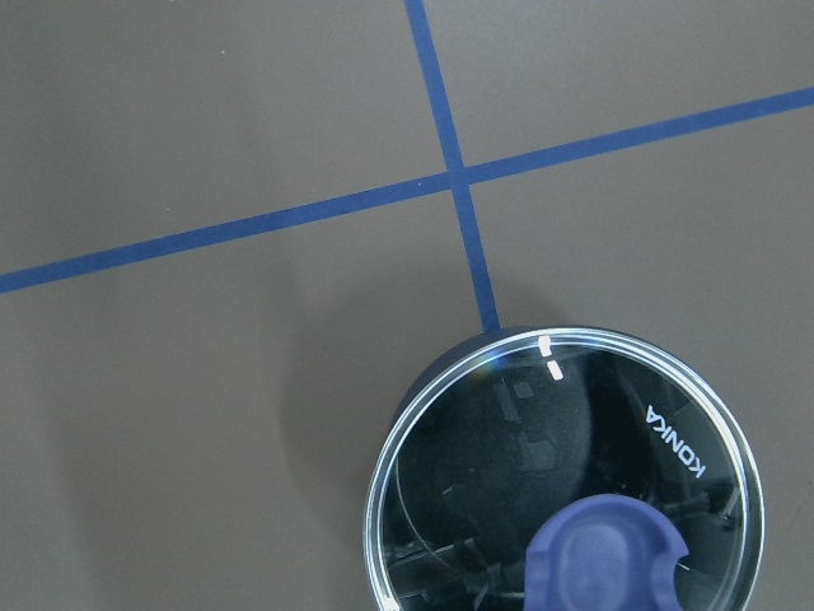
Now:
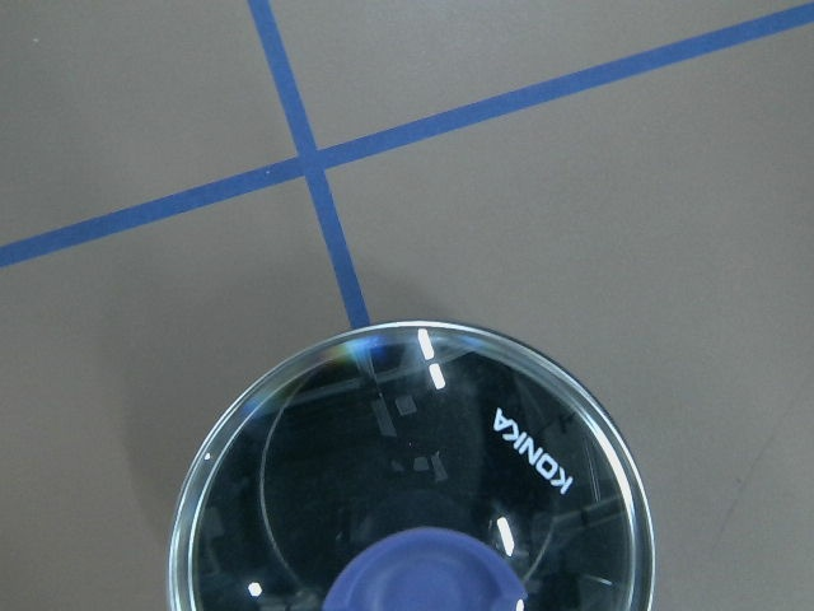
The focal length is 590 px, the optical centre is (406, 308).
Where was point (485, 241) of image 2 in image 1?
[605, 257]
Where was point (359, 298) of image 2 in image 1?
[491, 300]
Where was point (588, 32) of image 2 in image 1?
[710, 78]
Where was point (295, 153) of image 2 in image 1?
[445, 168]
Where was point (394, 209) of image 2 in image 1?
[528, 224]
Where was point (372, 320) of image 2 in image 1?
[501, 319]
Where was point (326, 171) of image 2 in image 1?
[470, 186]
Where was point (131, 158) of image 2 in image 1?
[301, 163]
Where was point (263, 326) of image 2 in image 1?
[406, 319]
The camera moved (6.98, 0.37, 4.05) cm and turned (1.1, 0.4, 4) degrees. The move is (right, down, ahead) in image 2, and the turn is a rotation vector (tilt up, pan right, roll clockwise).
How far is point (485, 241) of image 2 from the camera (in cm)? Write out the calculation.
Match in image 1: (605, 257)
Lens distortion: small
With the camera's turn undone = (605, 257) rotated by (-1.1, -0.4, -4) degrees = (596, 255)
Disparity in x = 596 − 485 = 111 px
Pixels from centre = 596 − 406 = 190 px
Depth = (focal length × move right − pixels from centre × move ahead) ÷ disparity = (590 × 6.98 − 190 × 4.05) ÷ 111 = (4118.2 − 769.5) ÷ 111 = 3348.7 ÷ 111 = 30.2 cm
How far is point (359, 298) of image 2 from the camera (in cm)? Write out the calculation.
Match in image 1: (491, 300)
Lens distortion: small
With the camera's turn undone = (491, 300) rotated by (-1.1, -0.4, -4) degrees = (486, 306)
Disparity in x = 486 − 359 = 127 px
Pixels from centre = 486 − 406 = 80 px
Depth = (focal length × move right − pixels from centre × move ahead) ÷ disparity = (590 × 6.98 − 80 × 4.05) ÷ 127 = (4118.2 − 324) ÷ 127 = 3794.2 ÷ 127 = 29.9 cm
